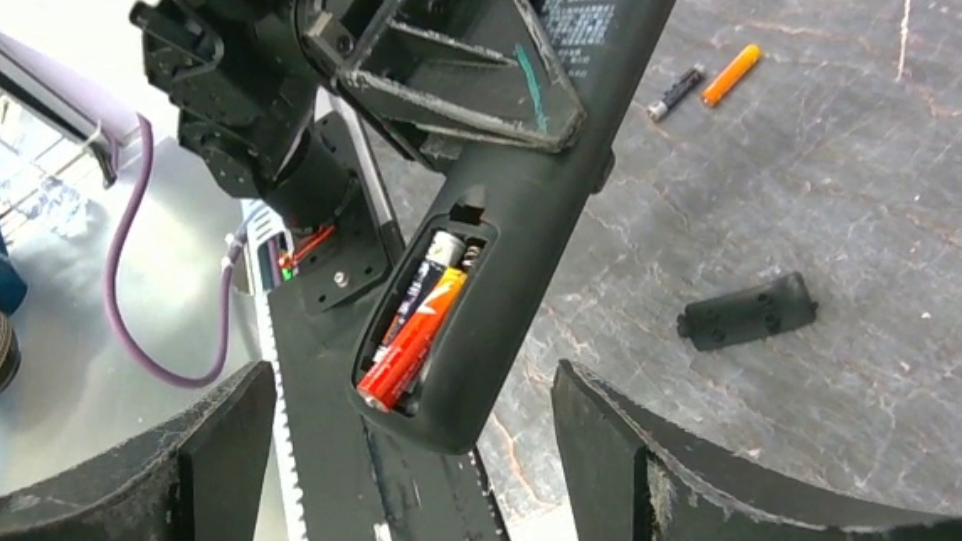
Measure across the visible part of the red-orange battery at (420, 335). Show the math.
Real span ~ 4.3 cm
Endpoints: (369, 404), (466, 275)
Span in the image = sqrt((466 - 369)**2 + (404 - 275)**2) = 161 px
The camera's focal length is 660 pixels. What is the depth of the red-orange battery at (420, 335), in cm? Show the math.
Depth = focal length * real span / span in the image = 660 * 4.3 / 161 = 17.6 cm
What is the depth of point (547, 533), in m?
0.327
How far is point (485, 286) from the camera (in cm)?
17.4
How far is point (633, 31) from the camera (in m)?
0.187
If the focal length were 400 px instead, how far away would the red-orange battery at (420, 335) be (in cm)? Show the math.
Depth = focal length * real span / span in the image = 400 * 4.3 / 161 = 10.7 cm
